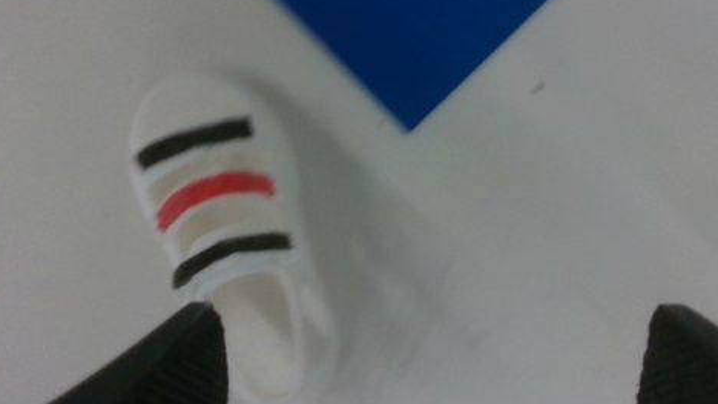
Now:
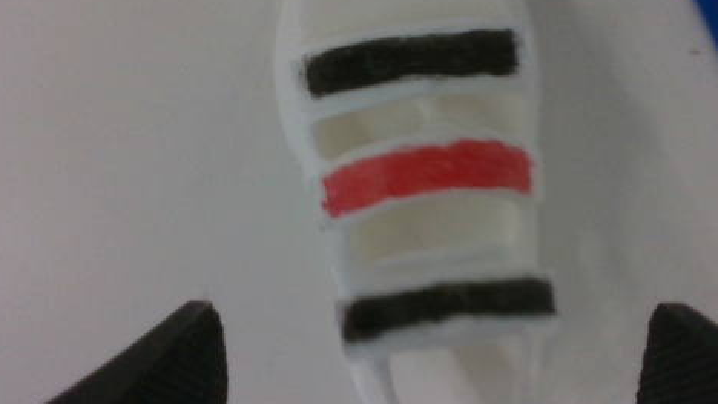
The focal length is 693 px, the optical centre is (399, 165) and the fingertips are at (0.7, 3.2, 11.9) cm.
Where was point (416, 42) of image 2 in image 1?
[195, 129]
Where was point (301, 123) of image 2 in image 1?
[144, 190]
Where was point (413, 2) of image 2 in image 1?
[201, 112]
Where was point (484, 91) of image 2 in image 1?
[242, 146]
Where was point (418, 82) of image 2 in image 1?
[200, 147]
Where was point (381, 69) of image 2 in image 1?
[178, 146]
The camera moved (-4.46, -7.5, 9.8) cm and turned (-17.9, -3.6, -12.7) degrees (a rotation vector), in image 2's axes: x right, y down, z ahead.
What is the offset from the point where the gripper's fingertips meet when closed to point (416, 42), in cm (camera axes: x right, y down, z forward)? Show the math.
Same point in image 1: (195, 129)
Lens distortion: small
With the camera's turn undone = (195, 129) rotated by (17.9, 3.6, 12.7) degrees = (266, -139)
Parallax in y = -139 − 42 = -181 px
Pixels from centre = -139 − 165 = -304 px
Depth = (focal length × move down − pixels from centre × move ahead) ÷ parallax = (693 × (-7.5) − (-304) × 9.8) ÷ (-181) = (-5197.5 − (-2979.2)) ÷ (-181) = -2218.3 ÷ (-181) = 12.3 cm
Right of the camera = (x − centre x) × depth ÷ focal length = (416 − 399) × 12.3 ÷ 693 = 0.3 cm
Down from the camera = (y − centre y) × depth ÷ focal length = (42 − 165) × 12.3 ÷ 693 = -2.2 cm
Offset = (right, down, depth) − fingertips = (0.3, -2.2, 12.3) − (0.7, 3.2, 11.9) = (-0.4, -5.4, 0.4) cm
Between the fingers? no
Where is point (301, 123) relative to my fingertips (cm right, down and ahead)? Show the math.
Same point in image 1: (144, 190)
Lens distortion: small
With the camera's turn undone = (144, 190) rotated by (17.9, 3.6, 12.7) degrees = (206, -83)
Parallax in y = -83 − 123 = -206 px
Pixels from centre = -83 − 165 = -248 px
Depth = (focal length × move down − pixels from centre × move ahead) ÷ parallax = (693 × (-7.5) − (-248) × 9.8) ÷ (-206) = (-5197.5 − (-2430.4)) ÷ (-206) = -2767.1 ÷ (-206) = 13.4 cm
Right of the camera = (x − centre x) × depth ÷ focal length = (301 − 399) × 13.4 ÷ 693 = -1.9 cm
Down from the camera = (y − centre y) × depth ÷ focal length = (123 − 165) × 13.4 ÷ 693 = -0.8 cm
Offset = (right, down, depth) − fingertips = (-1.9, -0.8, 13.4) − (0.7, 3.2, 11.9) = (-2.6, -4.0, 1.5) cm
Between the fingers? no
